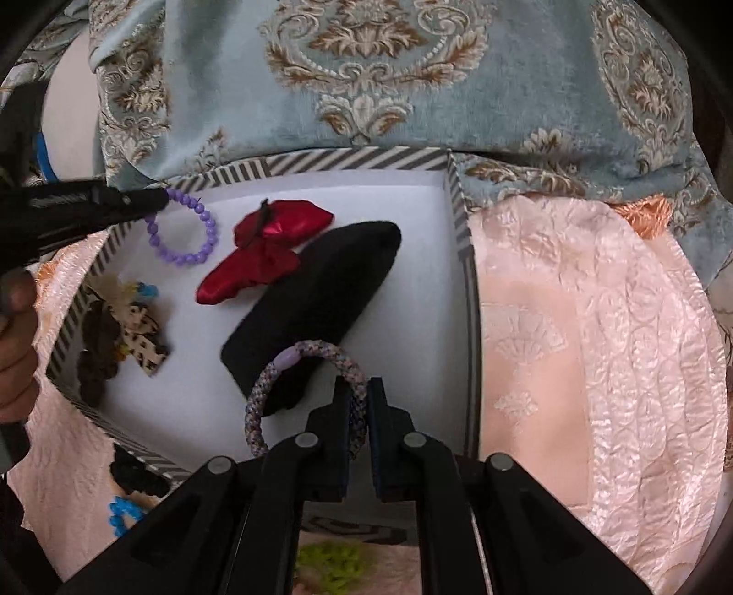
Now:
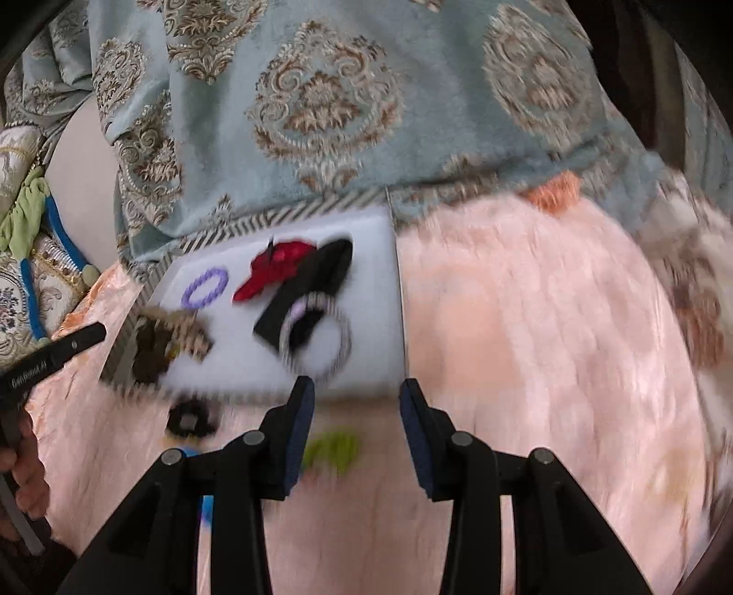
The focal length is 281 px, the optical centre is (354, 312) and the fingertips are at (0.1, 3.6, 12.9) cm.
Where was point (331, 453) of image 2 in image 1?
[328, 570]
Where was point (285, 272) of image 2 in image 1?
[279, 260]
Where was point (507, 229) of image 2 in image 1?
[602, 251]
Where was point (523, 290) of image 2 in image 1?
[609, 347]
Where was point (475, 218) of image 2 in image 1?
[569, 225]
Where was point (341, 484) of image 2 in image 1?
out of view
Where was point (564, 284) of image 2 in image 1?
[652, 350]
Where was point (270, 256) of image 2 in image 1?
[261, 225]
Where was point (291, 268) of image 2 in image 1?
[289, 255]
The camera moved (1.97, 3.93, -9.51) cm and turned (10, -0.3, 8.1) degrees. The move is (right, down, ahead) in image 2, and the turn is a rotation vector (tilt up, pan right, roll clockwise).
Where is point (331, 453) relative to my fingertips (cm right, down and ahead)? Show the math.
In image 1: (328, 570)
Lens distortion: too large to triangulate
Depth ≈ 15.9 cm
Right of the camera ≈ -1.4 cm
Down from the camera ≈ 8.8 cm
From the fingertips = (right, down, depth) - fingertips = (-1.4, 8.8, 15.9) - (0.1, 3.6, 12.9) = (-1.5, 5.2, 3.0) cm
Would closing now pinch that exact spot? no
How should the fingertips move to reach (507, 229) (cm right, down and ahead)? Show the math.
In image 1: (602, 251)
Lens distortion: too large to triangulate
Depth ≈ 22.5 cm
Right of the camera ≈ 14.2 cm
Down from the camera ≈ -7.7 cm
From the fingertips = (right, down, depth) - fingertips = (14.2, -7.7, 22.5) - (0.1, 3.6, 12.9) = (14.1, -11.3, 9.6) cm
Would closing now pinch that exact spot? no
